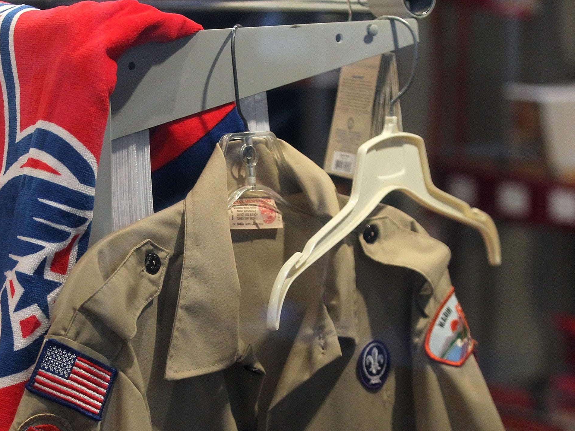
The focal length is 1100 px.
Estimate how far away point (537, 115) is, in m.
0.761
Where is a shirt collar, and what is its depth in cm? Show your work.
Position in the image: (220, 272)
Edges: (195, 375), (300, 153)
Size in the image = √((300 - 195)² + (375 - 153)²) = 246 px
Real size ≈ 20.6 cm
Distance = focal length · real size / size in the image = 1100 · 20.6 / 246 = 92.1 cm
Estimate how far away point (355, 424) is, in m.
1.002
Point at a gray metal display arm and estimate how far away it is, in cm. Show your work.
Position in the image: (210, 76)
Edges: (107, 125), (414, 19)
Size in the image = √((414 - 107)² + (125 - 19)²) = 325 px
Real size ≈ 27.5 cm
Distance = focal length · real size / size in the image = 1100 · 27.5 / 325 = 93.1 cm
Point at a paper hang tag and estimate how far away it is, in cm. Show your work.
Position in the image: (359, 109)
Edges: (333, 174), (383, 54)
Size in the image = √((383 - 333)² + (174 - 54)²) = 130 px
Real size ≈ 12.3 cm
Distance = focal length · real size / size in the image = 1100 · 12.3 / 130 = 104.1 cm
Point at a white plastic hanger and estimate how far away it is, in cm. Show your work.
Position in the image: (372, 187)
Edges: (266, 312), (426, 163)
Size in the image = √((426 - 266)² + (312 - 163)²) = 219 px
Real size ≈ 19.1 cm
Distance = focal length · real size / size in the image = 1100 · 19.1 / 219 = 95.9 cm
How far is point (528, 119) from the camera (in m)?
0.765
